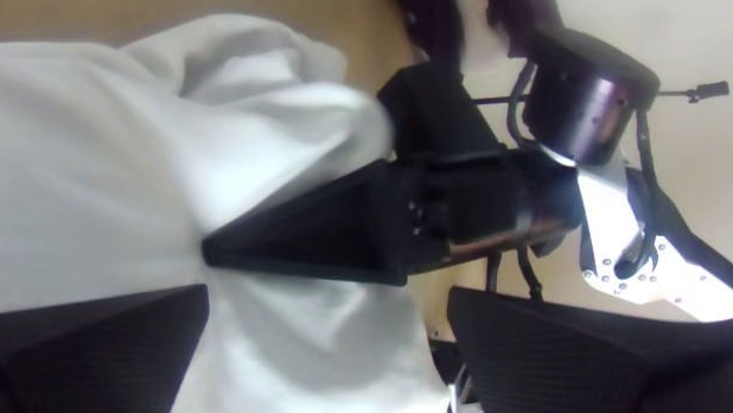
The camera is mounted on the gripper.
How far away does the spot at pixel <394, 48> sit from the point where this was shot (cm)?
36.5 cm or so.
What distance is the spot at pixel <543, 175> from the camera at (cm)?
20.0 cm from the camera.
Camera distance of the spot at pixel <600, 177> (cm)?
Close to 17.6 cm.
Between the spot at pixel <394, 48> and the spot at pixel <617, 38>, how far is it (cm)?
Straight line: 143.9 cm.
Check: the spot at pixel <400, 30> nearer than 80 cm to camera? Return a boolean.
True
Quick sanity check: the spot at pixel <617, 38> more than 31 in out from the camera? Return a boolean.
True
